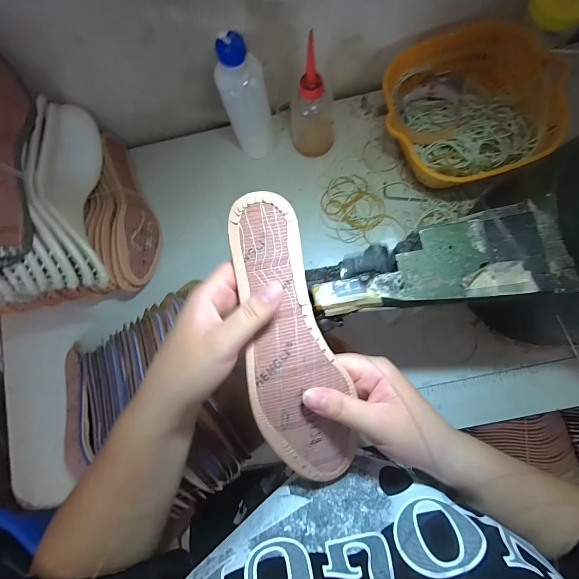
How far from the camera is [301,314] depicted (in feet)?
0.789

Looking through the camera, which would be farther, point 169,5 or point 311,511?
point 169,5

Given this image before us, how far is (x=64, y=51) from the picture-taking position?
0.361 metres

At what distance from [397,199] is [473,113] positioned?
0.139 m

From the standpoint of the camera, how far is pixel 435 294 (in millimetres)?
263

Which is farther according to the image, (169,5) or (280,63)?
(280,63)

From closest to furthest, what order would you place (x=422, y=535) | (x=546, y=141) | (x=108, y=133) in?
(x=422, y=535) < (x=546, y=141) < (x=108, y=133)

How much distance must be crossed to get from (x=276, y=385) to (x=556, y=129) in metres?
0.471

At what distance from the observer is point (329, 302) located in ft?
0.896

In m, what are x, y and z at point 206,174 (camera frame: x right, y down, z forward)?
(-0.134, -0.187, 0.513)

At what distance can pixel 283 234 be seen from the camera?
0.244 meters

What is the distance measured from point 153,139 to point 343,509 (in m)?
0.554

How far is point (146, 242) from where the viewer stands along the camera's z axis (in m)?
0.456

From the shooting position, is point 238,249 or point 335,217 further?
point 335,217

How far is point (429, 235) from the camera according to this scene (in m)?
0.272

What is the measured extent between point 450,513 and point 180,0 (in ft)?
1.751

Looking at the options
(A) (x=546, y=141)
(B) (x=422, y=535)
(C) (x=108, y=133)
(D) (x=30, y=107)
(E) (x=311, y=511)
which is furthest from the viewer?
(C) (x=108, y=133)

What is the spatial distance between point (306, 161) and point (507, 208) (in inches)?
11.76

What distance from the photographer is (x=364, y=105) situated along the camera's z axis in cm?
48.9

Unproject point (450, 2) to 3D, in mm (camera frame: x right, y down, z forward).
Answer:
(203, -359, 389)

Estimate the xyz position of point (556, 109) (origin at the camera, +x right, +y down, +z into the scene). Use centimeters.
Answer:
(33.6, -22.6, 38.2)

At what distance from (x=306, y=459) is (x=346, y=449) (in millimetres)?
36

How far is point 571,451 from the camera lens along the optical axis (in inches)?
29.67
